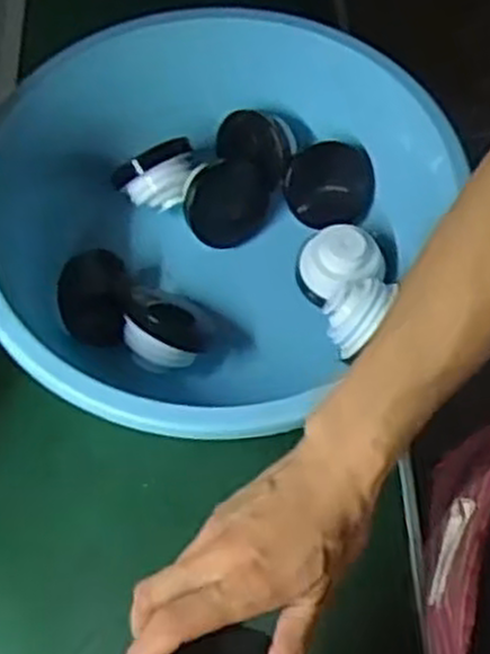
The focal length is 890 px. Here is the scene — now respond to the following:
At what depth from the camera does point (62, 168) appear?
75.7 cm

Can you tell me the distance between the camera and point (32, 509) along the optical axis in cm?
67.5

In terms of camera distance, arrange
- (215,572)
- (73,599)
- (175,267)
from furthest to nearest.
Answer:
(175,267)
(73,599)
(215,572)

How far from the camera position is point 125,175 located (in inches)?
28.87

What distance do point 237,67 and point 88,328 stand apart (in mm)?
249

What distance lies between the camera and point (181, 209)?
755mm

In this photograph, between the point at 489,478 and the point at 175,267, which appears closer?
the point at 489,478

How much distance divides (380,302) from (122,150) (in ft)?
0.879

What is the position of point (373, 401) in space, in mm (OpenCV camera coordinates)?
(67, 39, 465)

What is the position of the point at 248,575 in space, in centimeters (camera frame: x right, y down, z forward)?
(0.2, 12.7, 46.2)

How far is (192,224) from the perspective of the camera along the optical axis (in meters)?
0.764

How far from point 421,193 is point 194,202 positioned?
191 mm

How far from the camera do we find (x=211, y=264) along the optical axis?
2.440 feet

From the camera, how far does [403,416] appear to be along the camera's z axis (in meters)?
0.459

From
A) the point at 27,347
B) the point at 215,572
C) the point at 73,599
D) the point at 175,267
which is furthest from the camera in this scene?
the point at 175,267

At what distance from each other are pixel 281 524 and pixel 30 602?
27.0cm

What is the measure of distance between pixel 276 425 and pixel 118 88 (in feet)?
1.092

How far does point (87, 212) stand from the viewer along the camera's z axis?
77.1cm

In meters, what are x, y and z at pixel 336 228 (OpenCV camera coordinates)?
(0.074, -0.080, 0.714)

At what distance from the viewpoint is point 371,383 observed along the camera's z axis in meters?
0.462

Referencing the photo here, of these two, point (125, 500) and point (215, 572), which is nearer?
point (215, 572)

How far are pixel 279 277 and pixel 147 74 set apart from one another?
0.201 m

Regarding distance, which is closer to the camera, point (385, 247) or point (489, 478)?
point (489, 478)
